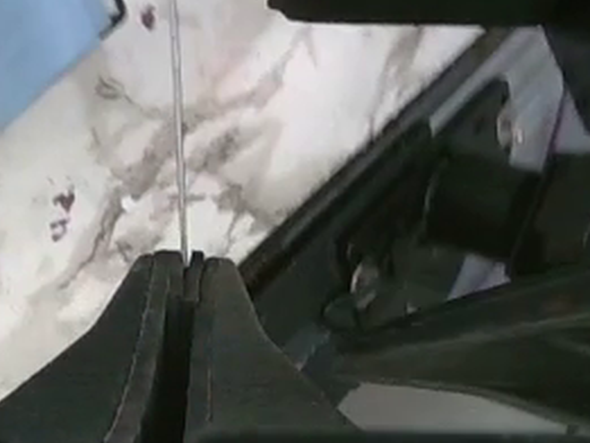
Operator: Is the point at (285,387) in front of the point at (30,355), as seen from the camera? Reply YES or NO.
Robot: YES
Operator: nearer the camera? the point at (245,374) or the point at (267,143)
Robot: the point at (245,374)
Operator: How far is the point at (532,161) from the point at (285,387)?
Robot: about 634 mm
Operator: Between the point at (532,161) and the point at (16,342), which is nearer the lens?
Robot: the point at (16,342)
Operator: From this vantage point, how far off is the point at (317,222)?
Robot: about 485 mm
Operator: how far the point at (245,374) from the point at (30,355)
Robot: about 274 mm
